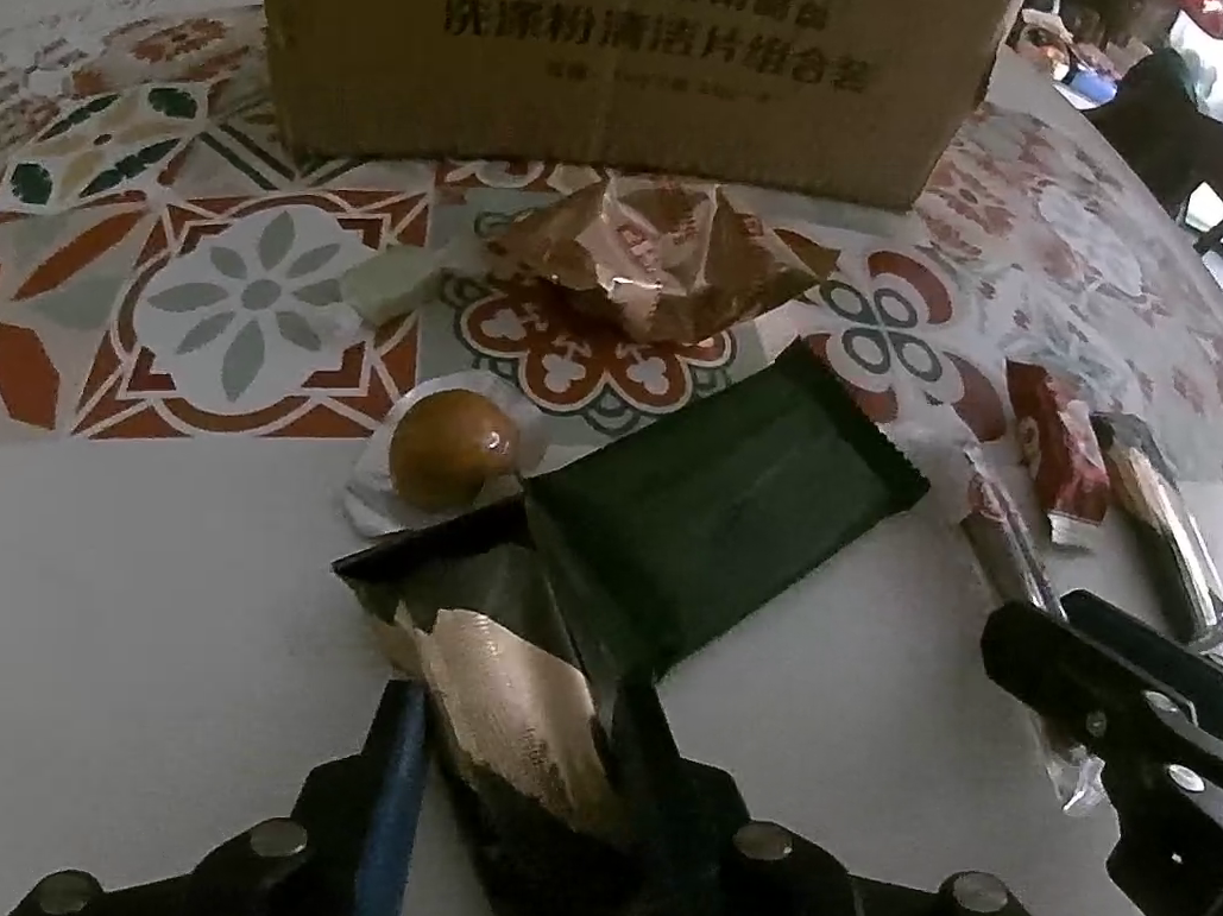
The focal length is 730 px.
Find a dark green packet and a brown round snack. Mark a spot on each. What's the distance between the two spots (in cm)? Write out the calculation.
Dark green packet: pixel (630, 556), depth ≈ 14.1 cm
Brown round snack: pixel (458, 438), depth ≈ 14.6 cm
Offset across the image ≈ 4.1 cm
Depth offset = 14.6 − 14.1 = 0.5 cm
Distance = √(offset across the image² + depth offset²) = √(4.1² + 0.5²) = 4.1 cm
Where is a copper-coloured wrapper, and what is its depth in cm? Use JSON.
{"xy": [669, 261], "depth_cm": 16.2}
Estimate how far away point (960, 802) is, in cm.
12.9
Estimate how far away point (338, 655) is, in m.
0.14
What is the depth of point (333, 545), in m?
0.15
